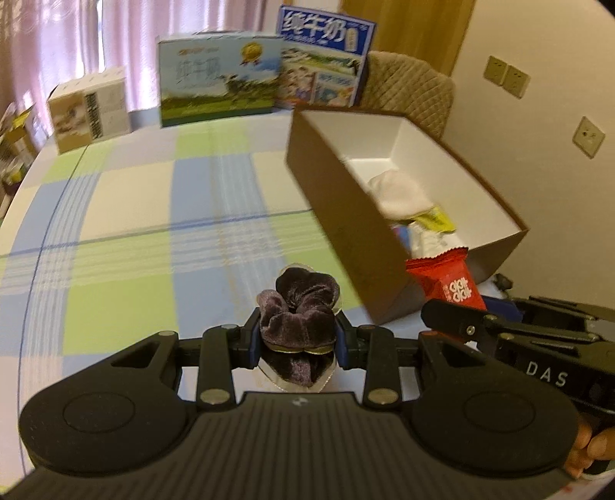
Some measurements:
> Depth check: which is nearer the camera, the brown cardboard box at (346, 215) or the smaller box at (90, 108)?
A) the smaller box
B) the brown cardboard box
B
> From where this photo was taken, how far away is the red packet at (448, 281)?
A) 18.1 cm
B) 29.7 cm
A
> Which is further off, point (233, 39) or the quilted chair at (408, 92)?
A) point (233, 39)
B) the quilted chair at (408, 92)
B
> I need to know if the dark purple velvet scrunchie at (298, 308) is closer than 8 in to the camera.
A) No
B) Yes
B
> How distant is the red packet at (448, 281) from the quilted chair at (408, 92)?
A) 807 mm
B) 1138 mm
A
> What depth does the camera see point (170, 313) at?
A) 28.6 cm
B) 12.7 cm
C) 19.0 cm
A
